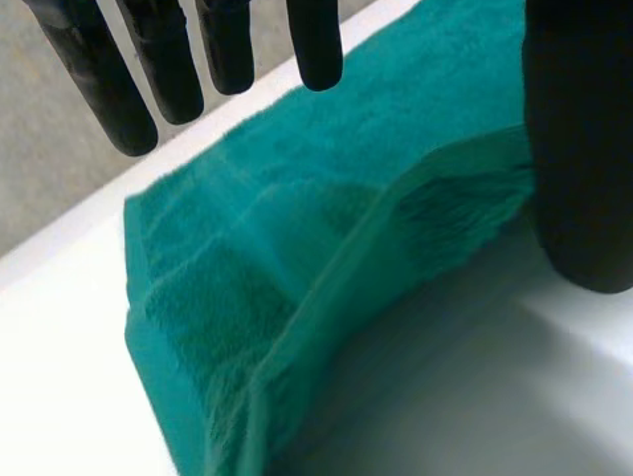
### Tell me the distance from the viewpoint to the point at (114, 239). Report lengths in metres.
0.440

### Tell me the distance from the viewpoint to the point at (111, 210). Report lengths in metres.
0.517

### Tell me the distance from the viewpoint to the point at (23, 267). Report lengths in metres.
0.521

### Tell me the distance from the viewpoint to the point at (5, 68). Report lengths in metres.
0.550

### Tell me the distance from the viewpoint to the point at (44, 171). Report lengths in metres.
0.596

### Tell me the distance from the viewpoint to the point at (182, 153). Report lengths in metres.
0.565

